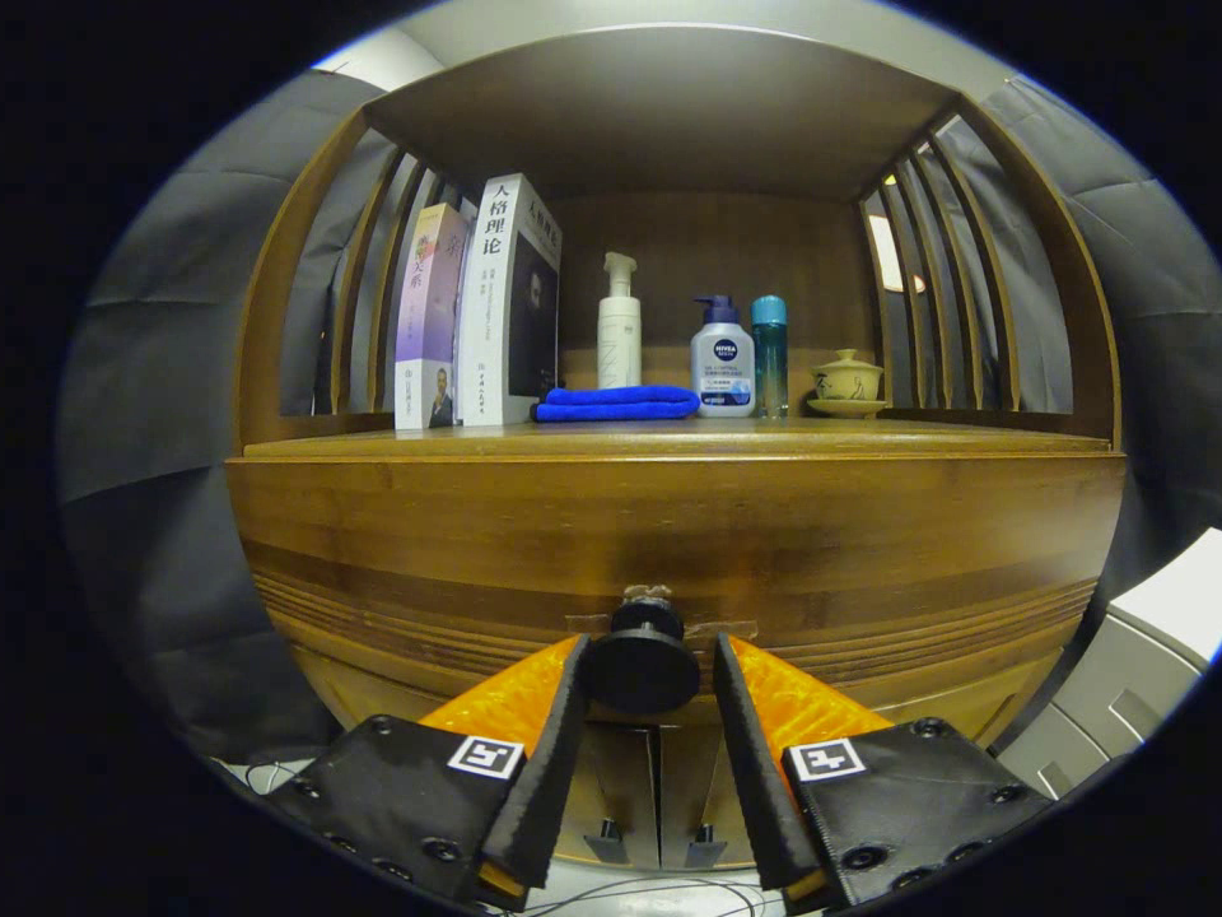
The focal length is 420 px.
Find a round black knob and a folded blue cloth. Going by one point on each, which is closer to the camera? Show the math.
Round black knob: pixel (643, 662), depth ~ 12.1 cm
Folded blue cloth: pixel (616, 403), depth ~ 33.9 cm
Compare the depths: 12.1 < 33.9
Closer to the camera: round black knob
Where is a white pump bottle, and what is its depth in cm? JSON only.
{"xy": [619, 325], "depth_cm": 38.3}
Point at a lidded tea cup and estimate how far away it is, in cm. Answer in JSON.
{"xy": [848, 380], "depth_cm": 39.6}
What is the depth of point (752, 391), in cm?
39.6
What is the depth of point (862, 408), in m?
0.396
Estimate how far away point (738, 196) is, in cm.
45.4
